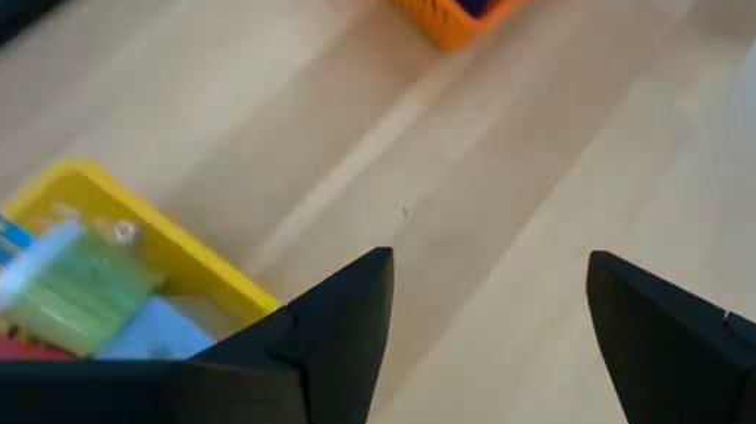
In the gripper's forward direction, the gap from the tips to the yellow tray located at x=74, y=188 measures 0.056 meters.
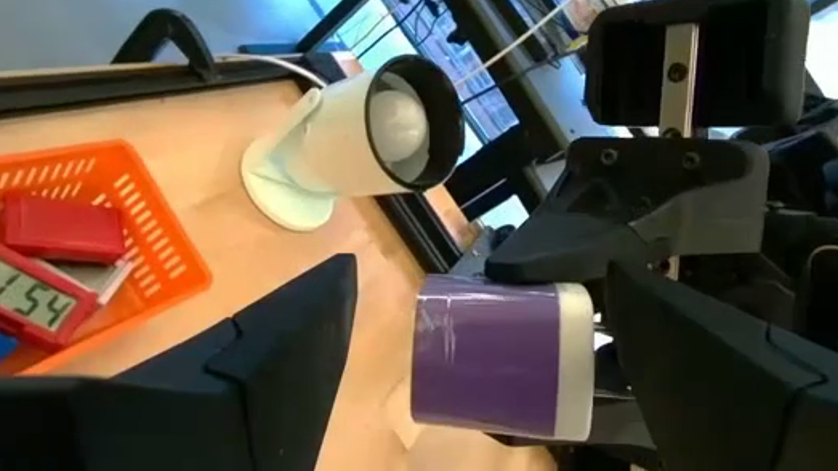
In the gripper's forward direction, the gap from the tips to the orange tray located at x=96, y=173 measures 0.220 meters.
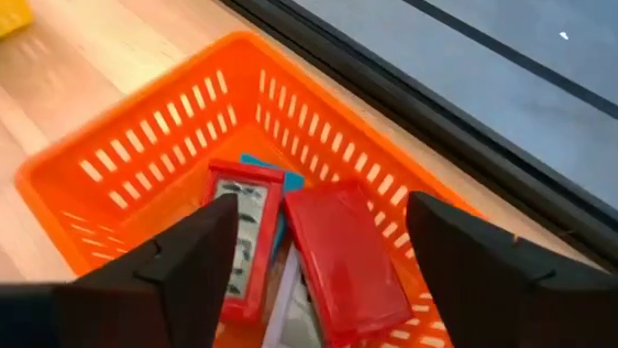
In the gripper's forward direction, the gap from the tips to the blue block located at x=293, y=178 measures 0.064 meters.
